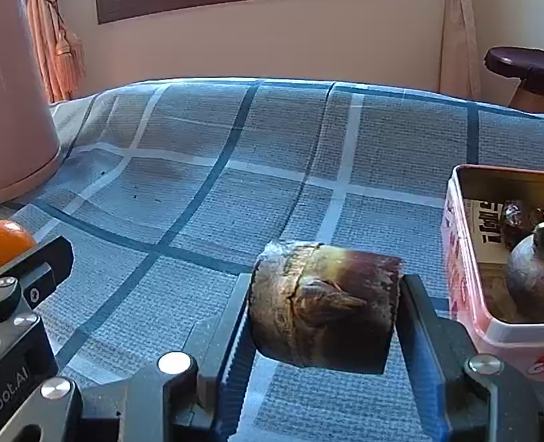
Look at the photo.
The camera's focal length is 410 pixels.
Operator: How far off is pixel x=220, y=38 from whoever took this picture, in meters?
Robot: 1.257 m
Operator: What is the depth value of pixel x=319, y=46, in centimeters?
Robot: 153.9 cm
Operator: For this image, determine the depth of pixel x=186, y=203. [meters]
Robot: 0.325 m
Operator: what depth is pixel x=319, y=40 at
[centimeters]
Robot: 152.5 cm
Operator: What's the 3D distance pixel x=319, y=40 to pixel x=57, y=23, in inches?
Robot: 41.1 in
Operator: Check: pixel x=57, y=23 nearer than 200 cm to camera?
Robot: Yes
